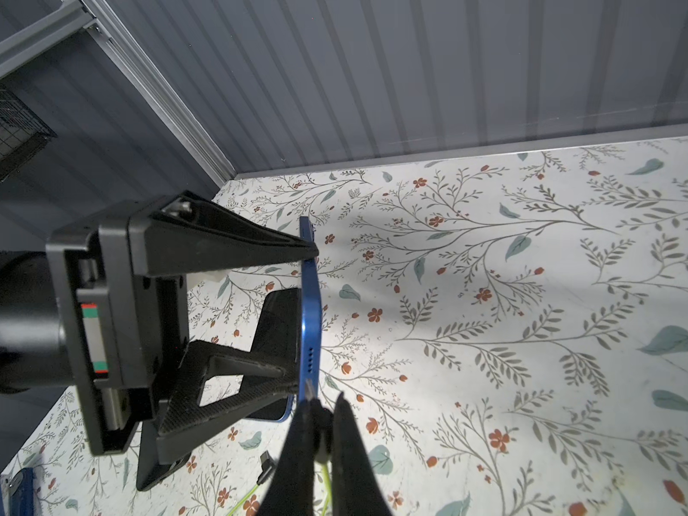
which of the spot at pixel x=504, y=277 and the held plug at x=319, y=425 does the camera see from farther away The spot at pixel x=504, y=277.
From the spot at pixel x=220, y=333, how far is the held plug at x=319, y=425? 14.4 in.
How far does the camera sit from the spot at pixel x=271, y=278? 16.7 in.
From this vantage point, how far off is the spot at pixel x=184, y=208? 5.0 in.
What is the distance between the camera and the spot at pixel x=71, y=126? 19.7 in.
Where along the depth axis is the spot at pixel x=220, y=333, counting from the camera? 15.9 in.
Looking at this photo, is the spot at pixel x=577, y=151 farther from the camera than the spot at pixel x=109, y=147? No.
